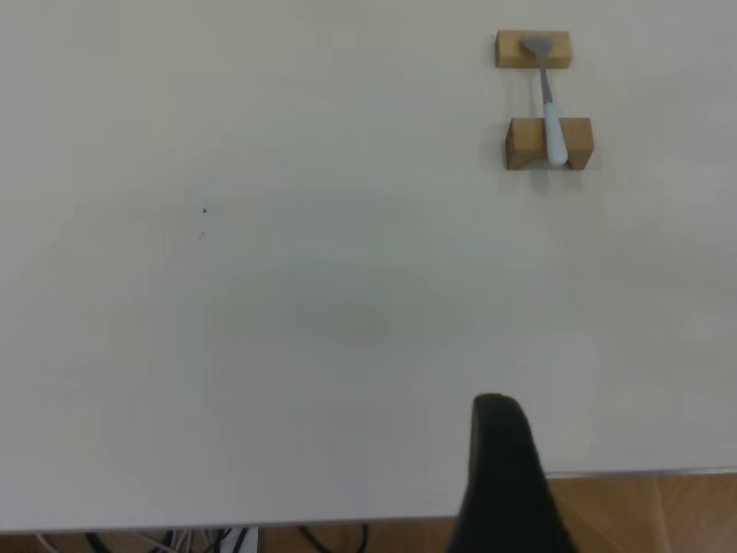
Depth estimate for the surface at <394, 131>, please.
570 millimetres
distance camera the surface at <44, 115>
574 millimetres
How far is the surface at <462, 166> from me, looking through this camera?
557 millimetres
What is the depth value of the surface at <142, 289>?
511 millimetres
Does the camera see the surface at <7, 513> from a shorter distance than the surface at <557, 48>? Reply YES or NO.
YES
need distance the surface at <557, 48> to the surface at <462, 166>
134 millimetres
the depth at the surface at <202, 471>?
459 millimetres
